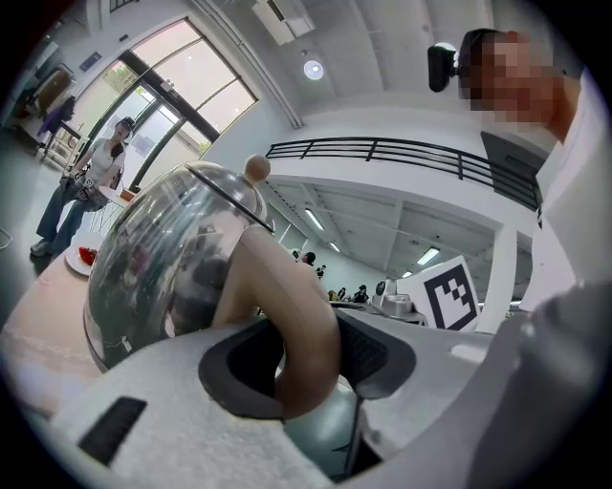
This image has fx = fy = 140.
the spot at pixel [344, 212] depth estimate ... 364.8 cm
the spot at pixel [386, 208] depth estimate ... 256.8 cm
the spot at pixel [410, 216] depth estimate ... 238.4 cm
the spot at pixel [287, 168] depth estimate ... 300.2 cm
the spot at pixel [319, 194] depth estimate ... 347.2 cm
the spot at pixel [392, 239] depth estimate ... 324.7 cm
